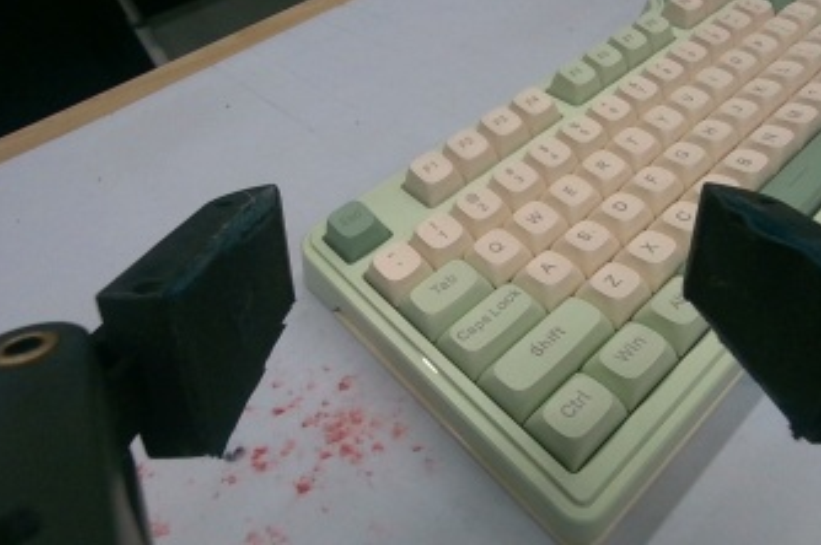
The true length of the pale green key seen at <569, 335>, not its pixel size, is 3.9 centimetres.
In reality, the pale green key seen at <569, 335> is 1.6 centimetres wide.
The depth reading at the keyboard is 22.6 centimetres.
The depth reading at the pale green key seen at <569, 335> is 15.6 centimetres.
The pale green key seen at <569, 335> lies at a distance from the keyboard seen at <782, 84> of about 15.8 centimetres.
